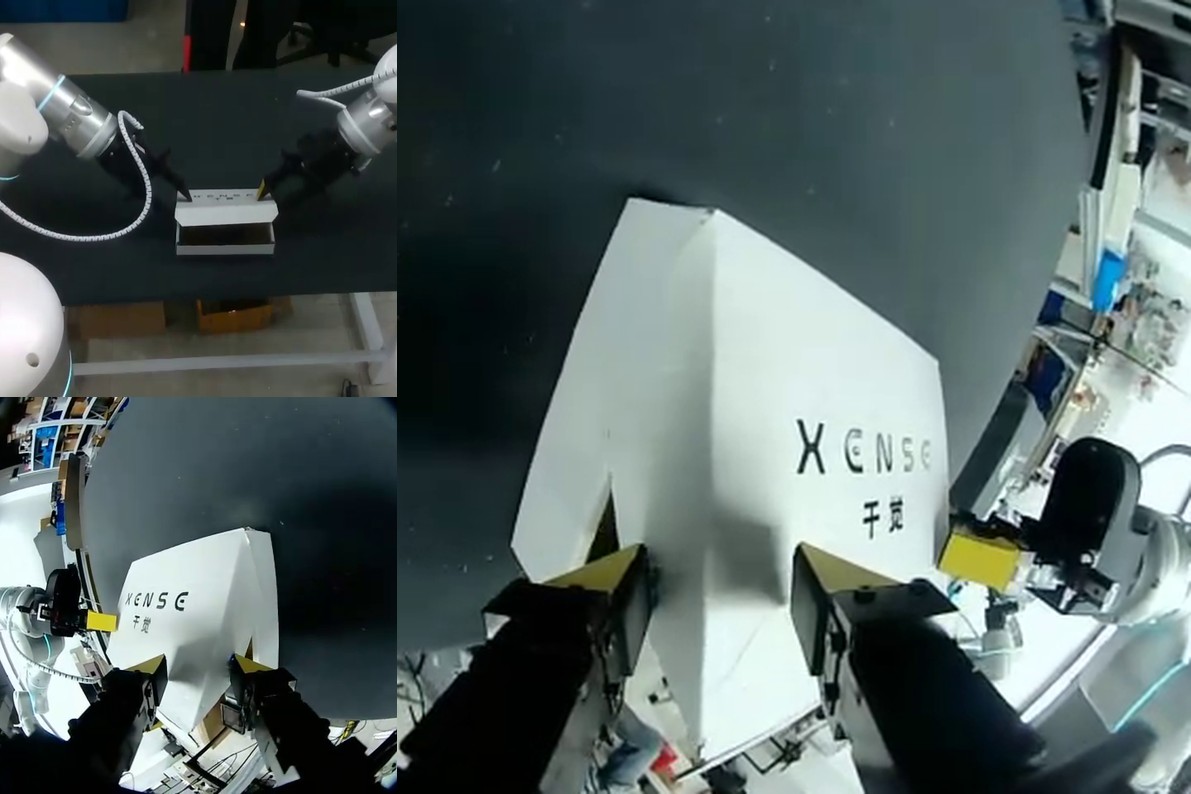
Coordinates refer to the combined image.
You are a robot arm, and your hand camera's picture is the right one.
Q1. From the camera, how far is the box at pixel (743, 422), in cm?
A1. about 11.2 cm

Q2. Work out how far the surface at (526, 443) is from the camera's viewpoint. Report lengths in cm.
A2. about 13.3 cm

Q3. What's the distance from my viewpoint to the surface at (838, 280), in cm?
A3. about 21.7 cm

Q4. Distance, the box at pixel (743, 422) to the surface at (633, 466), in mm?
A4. about 32 mm

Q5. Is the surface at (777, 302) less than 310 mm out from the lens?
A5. yes

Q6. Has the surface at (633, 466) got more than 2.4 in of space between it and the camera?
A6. yes

